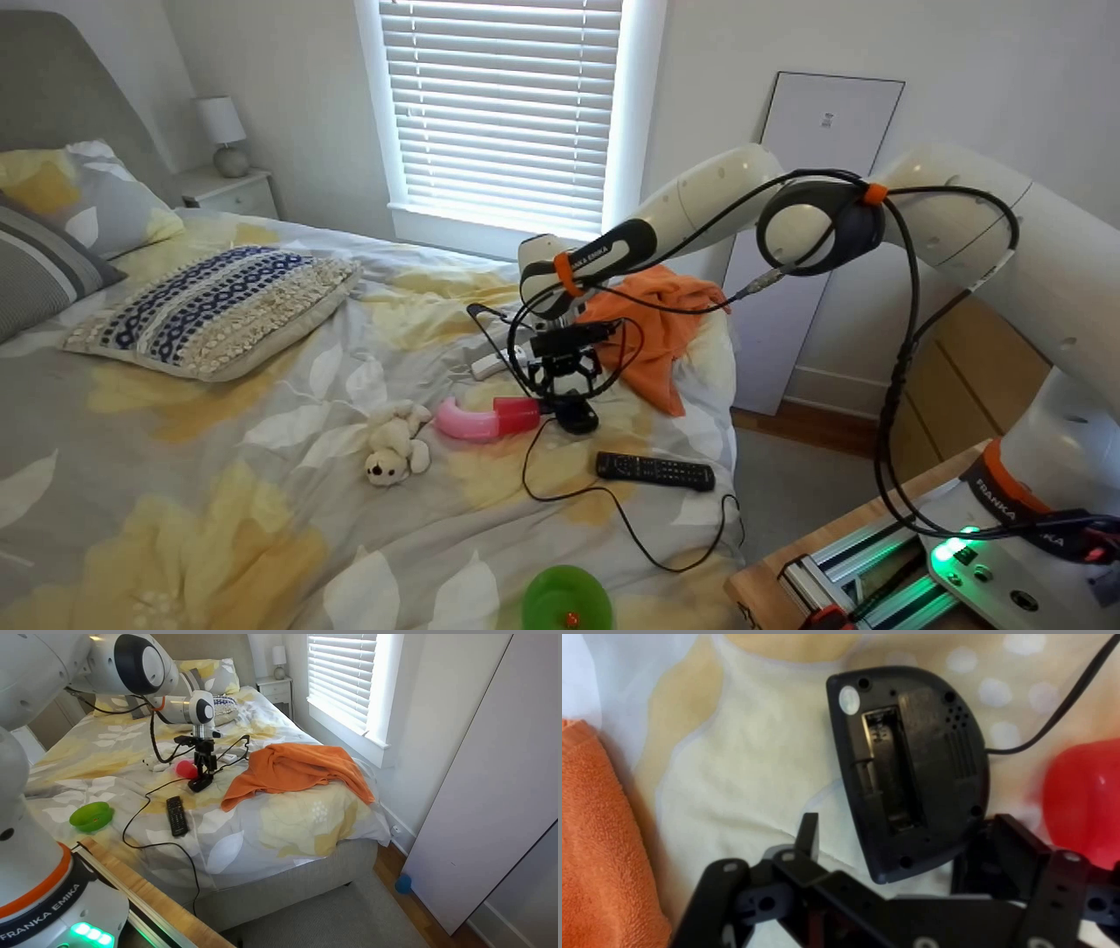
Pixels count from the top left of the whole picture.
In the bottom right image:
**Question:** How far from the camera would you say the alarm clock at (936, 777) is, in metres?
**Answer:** Its depth is about 0.147 metres.

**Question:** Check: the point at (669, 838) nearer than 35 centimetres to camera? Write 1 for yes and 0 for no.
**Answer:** 1

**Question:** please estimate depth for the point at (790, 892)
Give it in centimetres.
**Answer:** 10.9 centimetres, roughly.

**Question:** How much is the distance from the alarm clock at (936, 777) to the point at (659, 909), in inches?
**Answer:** Roughly 6.7 inches.

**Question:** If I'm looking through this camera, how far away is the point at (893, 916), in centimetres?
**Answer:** Approximately 7.8 centimetres.

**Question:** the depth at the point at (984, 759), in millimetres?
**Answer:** Close to 151 millimetres.

